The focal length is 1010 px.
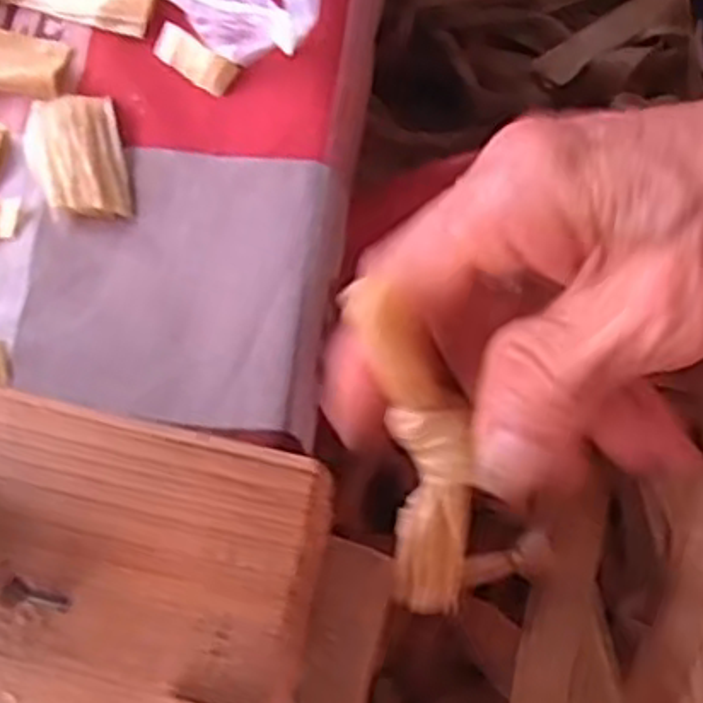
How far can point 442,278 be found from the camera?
0.691ft

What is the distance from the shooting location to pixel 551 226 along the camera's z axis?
19.8 centimetres

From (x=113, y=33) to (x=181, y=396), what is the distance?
115 millimetres

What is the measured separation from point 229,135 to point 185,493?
0.383 ft

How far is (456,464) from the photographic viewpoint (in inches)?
8.68

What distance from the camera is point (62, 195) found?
0.273 metres

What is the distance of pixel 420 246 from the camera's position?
21.4cm

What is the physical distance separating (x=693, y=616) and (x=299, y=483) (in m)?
0.231

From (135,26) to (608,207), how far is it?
0.166 m

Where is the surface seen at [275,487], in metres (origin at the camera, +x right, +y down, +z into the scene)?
(-0.015, 0.027, 0.208)

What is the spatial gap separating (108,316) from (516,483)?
11.9cm

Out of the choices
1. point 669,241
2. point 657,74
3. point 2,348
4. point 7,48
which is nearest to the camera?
point 669,241

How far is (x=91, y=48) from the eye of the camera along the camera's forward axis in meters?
0.298

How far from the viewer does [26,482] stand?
214 millimetres

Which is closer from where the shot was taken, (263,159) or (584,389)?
(584,389)

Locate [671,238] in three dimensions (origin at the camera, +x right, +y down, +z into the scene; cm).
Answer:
(6.2, -2.2, 19.0)

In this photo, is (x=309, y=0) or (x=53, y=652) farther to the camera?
(x=309, y=0)

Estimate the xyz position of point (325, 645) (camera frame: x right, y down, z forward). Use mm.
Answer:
(-5, 60, 213)

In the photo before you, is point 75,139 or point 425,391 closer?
point 425,391

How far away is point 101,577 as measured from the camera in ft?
0.672

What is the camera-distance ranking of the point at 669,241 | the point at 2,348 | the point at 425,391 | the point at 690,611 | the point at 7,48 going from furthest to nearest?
the point at 690,611 → the point at 7,48 → the point at 2,348 → the point at 425,391 → the point at 669,241

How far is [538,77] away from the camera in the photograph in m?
0.616

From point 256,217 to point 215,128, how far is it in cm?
3.2
